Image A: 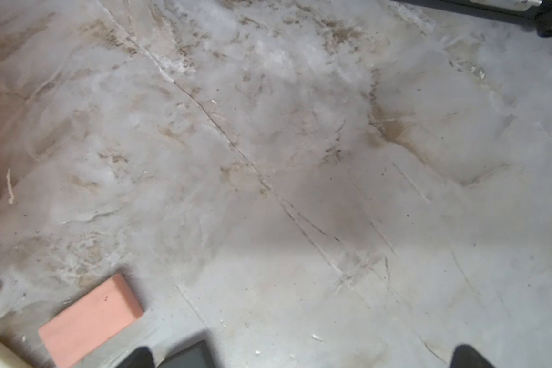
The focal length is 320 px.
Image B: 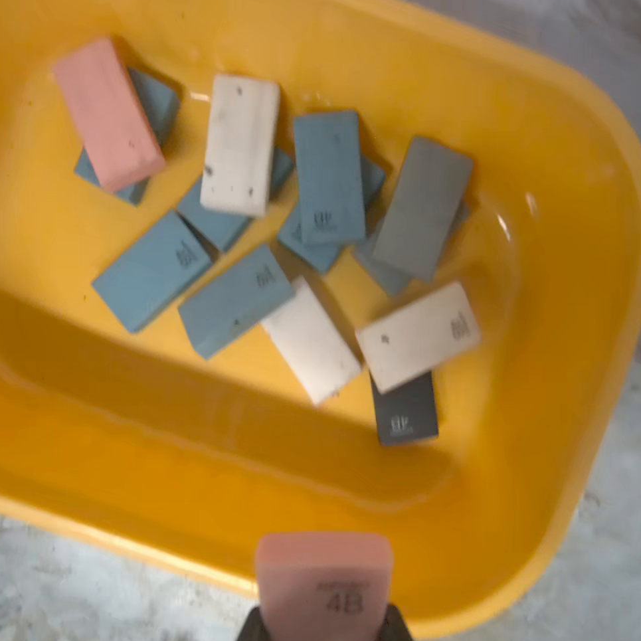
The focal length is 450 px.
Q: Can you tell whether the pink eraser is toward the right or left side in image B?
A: Left.
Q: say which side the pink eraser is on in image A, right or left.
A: Left.
